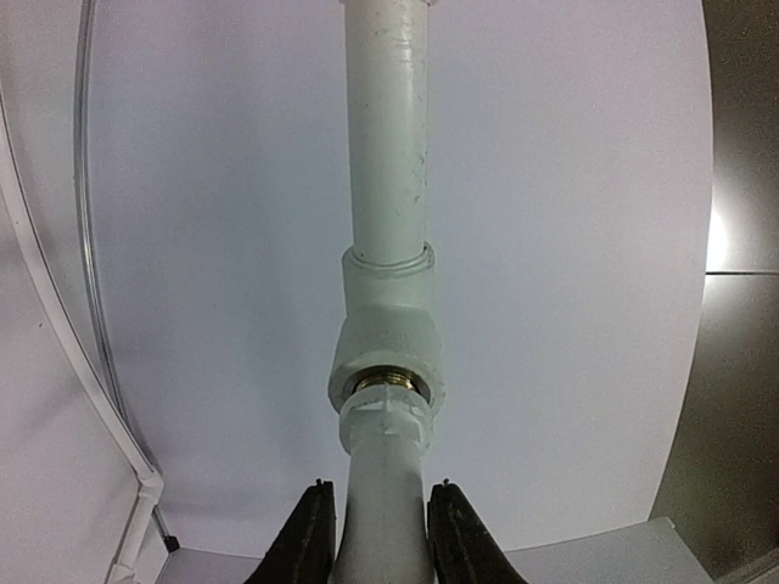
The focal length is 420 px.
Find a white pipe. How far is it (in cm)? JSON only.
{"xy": [385, 29], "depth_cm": 10.6}
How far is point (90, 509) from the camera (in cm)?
41.1
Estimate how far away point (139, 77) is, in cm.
44.5
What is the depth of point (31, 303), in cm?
35.5
